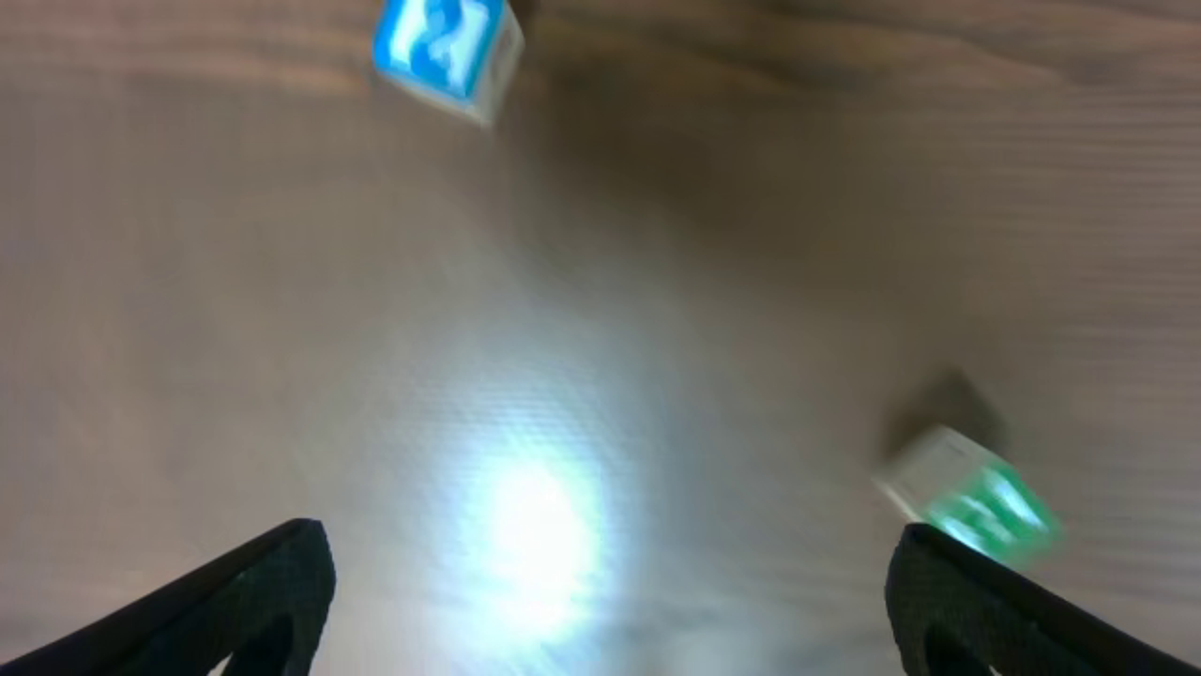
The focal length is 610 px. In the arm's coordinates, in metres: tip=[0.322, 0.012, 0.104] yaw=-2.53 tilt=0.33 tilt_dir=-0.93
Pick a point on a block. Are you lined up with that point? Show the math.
Block: at (447, 40)
Going straight down, the gripper lands at: (605, 396)
Offset right in the picture ≈ -0.043 m
Offset up in the picture ≈ 0.104 m
Picture right, in the arm's axes = (cos(yaw), sin(yaw)) = (cos(-2.53), sin(-2.53)) = (-0.819, -0.574)
Picture up, in the arm's axes = (-sin(yaw), cos(yaw)) = (0.574, -0.819)
Move = offset right * picture right + offset up * picture up = -0.043 * (-0.819, -0.574) + 0.104 * (0.574, -0.819) = (0.095, -0.060) m
Target = tip + move = (0.322, 0.012) + (0.095, -0.060) = (0.417, -0.048) m
Length of the move = sqrt(0.095^2 + (-0.060)^2) = 0.112 m
Lined up (within 0.02 m)? 0.112 >= 0.02, so no
